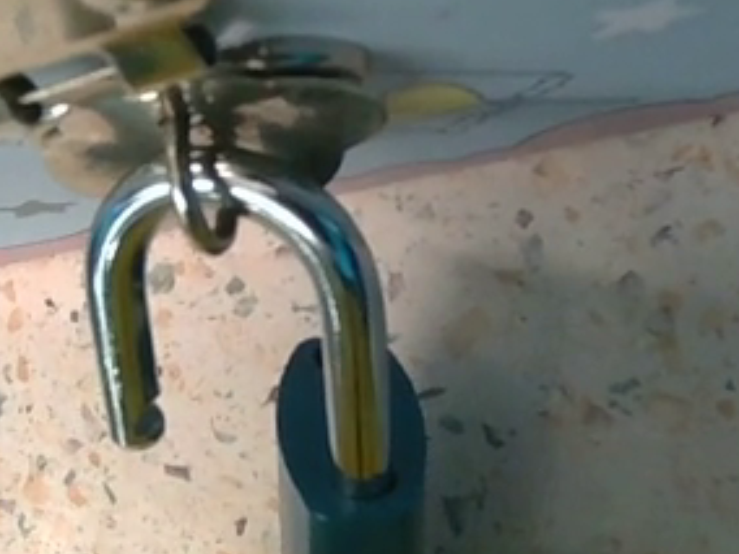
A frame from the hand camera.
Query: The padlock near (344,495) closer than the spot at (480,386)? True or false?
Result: True.
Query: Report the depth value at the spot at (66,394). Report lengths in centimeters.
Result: It's about 11.6 cm away.
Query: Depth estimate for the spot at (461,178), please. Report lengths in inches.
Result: Approximately 4.0 in.
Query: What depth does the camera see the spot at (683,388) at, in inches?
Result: It's 3.7 in away.
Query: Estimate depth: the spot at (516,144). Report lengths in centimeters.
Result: It's 9.3 cm away.
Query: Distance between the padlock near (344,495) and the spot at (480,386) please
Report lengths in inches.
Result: Straight line: 1.2 in.
